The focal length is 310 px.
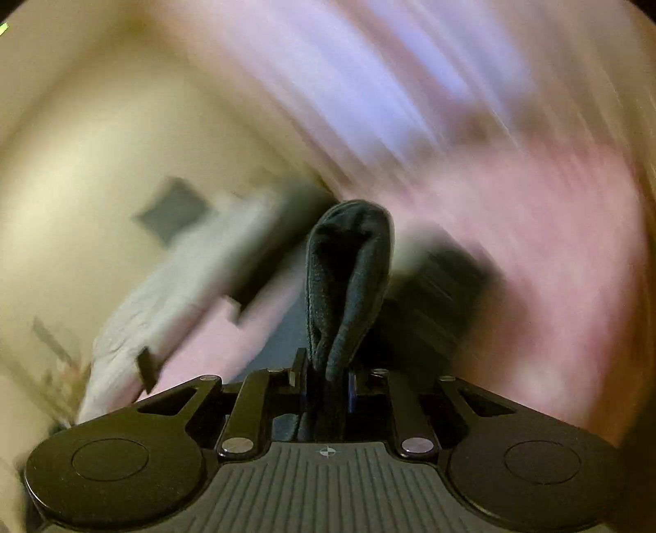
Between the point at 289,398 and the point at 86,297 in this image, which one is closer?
the point at 289,398

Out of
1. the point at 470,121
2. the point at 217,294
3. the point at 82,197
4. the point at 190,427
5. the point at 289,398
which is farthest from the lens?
the point at 82,197

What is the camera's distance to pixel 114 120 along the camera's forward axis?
126.5 centimetres

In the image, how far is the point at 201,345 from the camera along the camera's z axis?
0.702 meters

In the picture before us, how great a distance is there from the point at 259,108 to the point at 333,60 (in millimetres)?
672

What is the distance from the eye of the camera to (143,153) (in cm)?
139.2

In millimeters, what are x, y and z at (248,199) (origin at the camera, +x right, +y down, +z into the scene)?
(-434, -436, 1470)

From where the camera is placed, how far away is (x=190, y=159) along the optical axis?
1.500 meters

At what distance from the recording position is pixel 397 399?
0.076m

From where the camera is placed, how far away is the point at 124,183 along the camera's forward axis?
139.4 cm

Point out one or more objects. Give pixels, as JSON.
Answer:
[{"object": "jeans", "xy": [349, 279]}]

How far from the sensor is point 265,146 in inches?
63.25

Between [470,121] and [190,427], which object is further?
[470,121]

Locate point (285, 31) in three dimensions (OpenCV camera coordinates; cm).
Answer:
(-16.2, -86.2, 75.8)

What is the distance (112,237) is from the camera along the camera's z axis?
1.443 metres

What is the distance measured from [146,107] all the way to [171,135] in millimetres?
276

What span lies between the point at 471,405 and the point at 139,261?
6.194 ft

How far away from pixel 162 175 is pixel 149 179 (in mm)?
84
